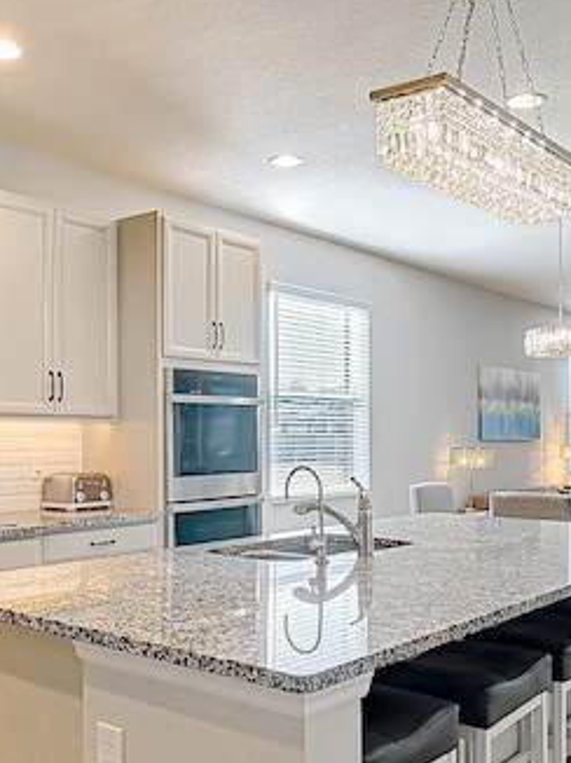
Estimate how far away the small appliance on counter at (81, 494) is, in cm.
434.0
